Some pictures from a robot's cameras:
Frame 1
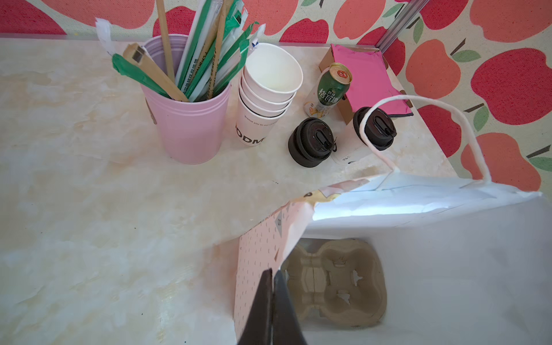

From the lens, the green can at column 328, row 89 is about 0.405 m away.
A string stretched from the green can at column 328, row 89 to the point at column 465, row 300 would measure 0.366 m.
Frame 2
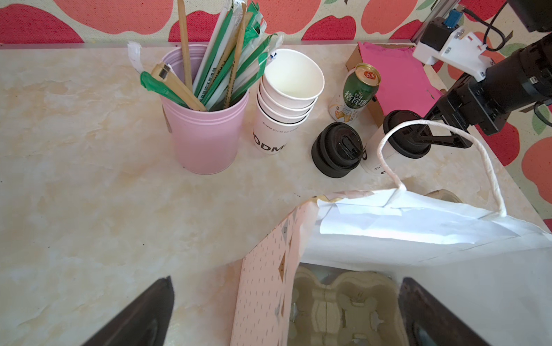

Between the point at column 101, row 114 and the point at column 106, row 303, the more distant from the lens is the point at column 101, row 114.
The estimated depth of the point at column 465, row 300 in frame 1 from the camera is 0.226 m.
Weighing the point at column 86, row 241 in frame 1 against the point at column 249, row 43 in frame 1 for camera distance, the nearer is the point at column 249, row 43 in frame 1.
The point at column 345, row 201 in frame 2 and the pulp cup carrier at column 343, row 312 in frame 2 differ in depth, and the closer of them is the point at column 345, row 201 in frame 2.
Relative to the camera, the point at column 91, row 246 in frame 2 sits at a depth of 0.324 m.
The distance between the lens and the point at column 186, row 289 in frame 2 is 0.331 m.
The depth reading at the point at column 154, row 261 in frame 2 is 0.335 m.
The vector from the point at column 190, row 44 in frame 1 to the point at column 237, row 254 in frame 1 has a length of 0.293 m.
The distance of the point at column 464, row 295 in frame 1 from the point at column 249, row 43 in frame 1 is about 0.360 m.
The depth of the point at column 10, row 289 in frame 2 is 0.291 m.
